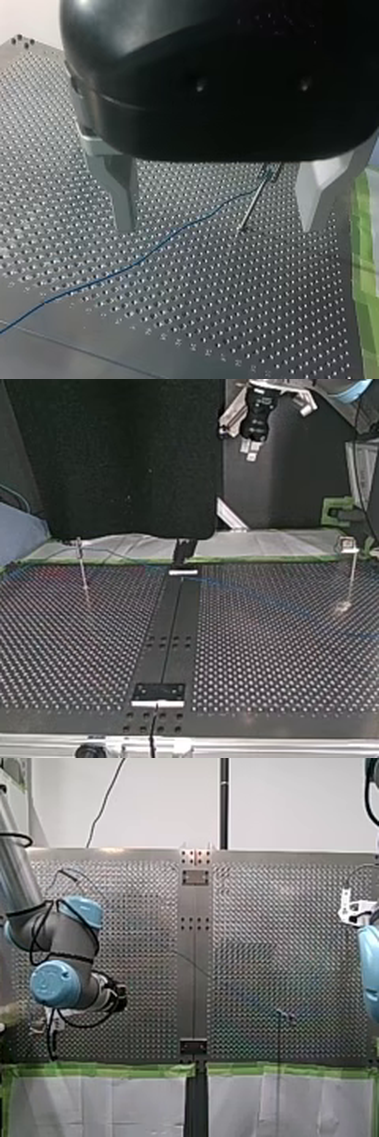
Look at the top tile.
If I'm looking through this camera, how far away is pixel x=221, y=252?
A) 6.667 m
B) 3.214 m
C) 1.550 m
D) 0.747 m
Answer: D) 0.747 m
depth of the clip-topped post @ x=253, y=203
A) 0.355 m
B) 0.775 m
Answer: B) 0.775 m
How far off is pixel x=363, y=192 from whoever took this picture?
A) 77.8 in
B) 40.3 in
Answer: B) 40.3 in
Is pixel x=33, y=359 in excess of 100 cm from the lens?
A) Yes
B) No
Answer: B) No
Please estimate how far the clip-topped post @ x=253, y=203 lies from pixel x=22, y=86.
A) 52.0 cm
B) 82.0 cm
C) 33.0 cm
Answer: A) 52.0 cm
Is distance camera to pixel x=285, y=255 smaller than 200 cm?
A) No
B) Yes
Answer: B) Yes
